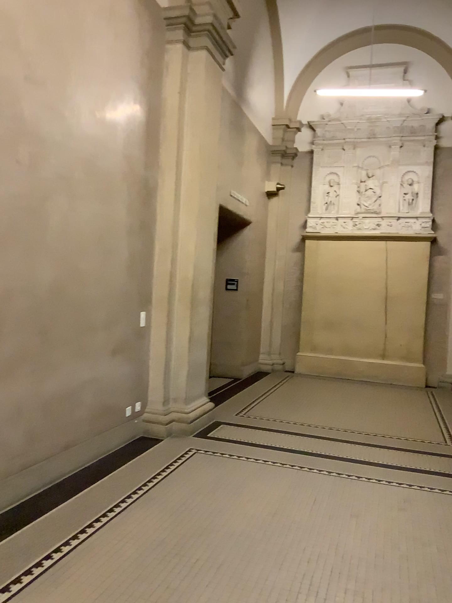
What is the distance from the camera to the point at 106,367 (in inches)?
172

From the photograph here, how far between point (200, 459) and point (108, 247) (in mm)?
1987

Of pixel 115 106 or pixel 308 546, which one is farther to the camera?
pixel 115 106

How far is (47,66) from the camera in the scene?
3352 millimetres

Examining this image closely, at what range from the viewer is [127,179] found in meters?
4.55

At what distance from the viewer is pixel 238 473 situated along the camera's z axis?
405 centimetres

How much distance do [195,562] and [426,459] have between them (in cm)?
272

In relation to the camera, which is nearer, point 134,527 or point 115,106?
point 134,527

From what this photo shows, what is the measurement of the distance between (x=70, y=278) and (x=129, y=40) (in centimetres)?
227

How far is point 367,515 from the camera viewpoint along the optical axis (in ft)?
11.1

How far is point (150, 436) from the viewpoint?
487 cm

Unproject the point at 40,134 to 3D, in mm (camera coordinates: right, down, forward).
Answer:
(-1243, -1100, 3332)

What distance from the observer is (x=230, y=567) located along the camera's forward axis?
2.69 m

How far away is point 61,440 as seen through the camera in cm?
377

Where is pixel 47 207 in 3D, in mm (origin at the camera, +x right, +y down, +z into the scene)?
(-1240, -637, 3453)

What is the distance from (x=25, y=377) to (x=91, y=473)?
3.42ft

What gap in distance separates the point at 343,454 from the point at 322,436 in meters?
0.41

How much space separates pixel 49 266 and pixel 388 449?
3.44 metres

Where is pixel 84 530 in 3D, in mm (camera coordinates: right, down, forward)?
(-847, 1371, 2984)

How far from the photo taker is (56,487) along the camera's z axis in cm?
359
